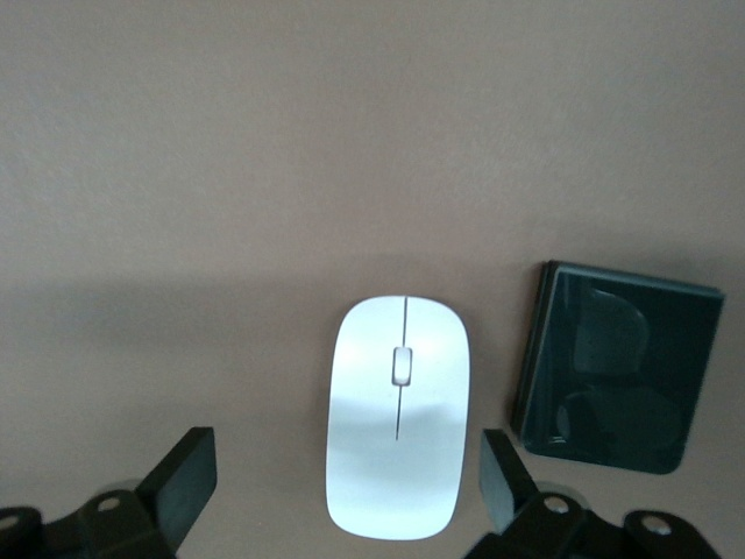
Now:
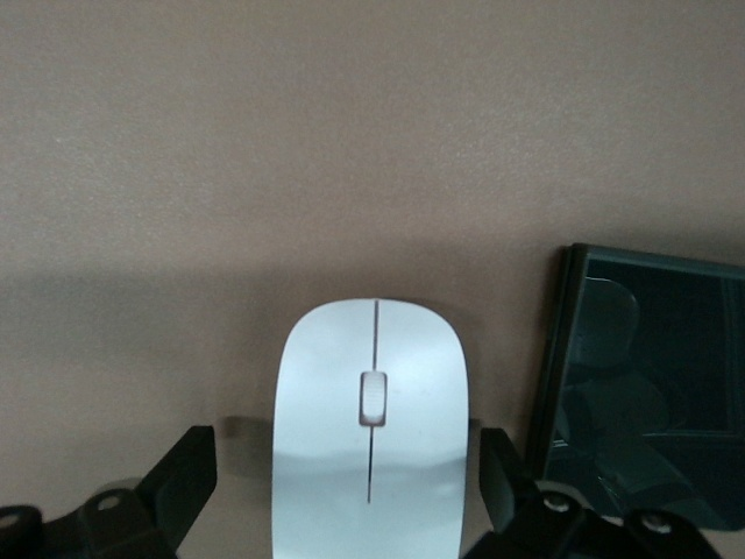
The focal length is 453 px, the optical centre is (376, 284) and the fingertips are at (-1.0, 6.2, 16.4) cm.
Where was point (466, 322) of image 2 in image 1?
[469, 315]
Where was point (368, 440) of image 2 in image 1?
[397, 394]
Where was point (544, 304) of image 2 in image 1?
[528, 305]
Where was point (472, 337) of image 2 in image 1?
[473, 326]
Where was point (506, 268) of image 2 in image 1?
[501, 277]
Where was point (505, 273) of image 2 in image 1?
[500, 280]
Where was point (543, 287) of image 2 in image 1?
[527, 292]
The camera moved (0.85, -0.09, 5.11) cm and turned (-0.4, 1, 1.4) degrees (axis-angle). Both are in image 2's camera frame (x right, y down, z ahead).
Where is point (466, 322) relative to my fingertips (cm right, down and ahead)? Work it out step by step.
In image 1: (469, 315)
Lens distortion: small
Corrected for the turn = (469, 315) rotated by (0.4, -1, -1.4) degrees = (461, 310)
Parallax in y = 310 - 322 = -12 px
Pixels from centre = 310 - 284 = 26 px
Depth = (focal length × move down - pixels from centre × move ahead) / parallax = (453 × (-0.09) - 26 × 5.11) / (-12) = (-40.77 - 132.86) / (-12) = -173.63 / (-12) = 14.5 cm
Right of the camera = (x - centre x) × depth / focal length = (466 - 376) × 14.5 / 453 = 2.9 cm
Down from the camera = (y - centre y) × depth / focal length = (322 - 284) × 14.5 / 453 = 1.2 cm
From the fingertips = (right, down, depth) - fingertips = (2.9, 1.2, 14.5) - (-1.0, 6.2, 16.4) = (3.9, -5.0, -1.9) cm
Would the fingertips close on that exact spot? no
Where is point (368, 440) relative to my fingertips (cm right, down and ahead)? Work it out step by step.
In image 1: (397, 394)
Lens distortion: small
Corrected for the turn = (397, 394) rotated by (0.4, -1, -1.4) degrees = (392, 390)
Parallax in y = 390 - 440 = -50 px
Pixels from centre = 390 - 284 = 106 px
Depth = (focal length × move down - pixels from centre × move ahead) / parallax = (453 × (-0.09) - 106 × 5.11) / (-50) = (-40.77 - 541.66) / (-50) = -582.43 / (-50) = 11.6 cm
Right of the camera = (x - centre x) × depth / focal length = (368 - 376) × 11.6 / 453 = -0.2 cm
Down from the camera = (y - centre y) × depth / focal length = (440 - 284) × 11.6 / 453 = 4.0 cm
From the fingertips = (right, down, depth) - fingertips = (-0.2, 4.0, 11.6) - (-1.0, 6.2, 16.4) = (0.8, -2.2, -4.8) cm
Would the fingertips close on that exact spot? no
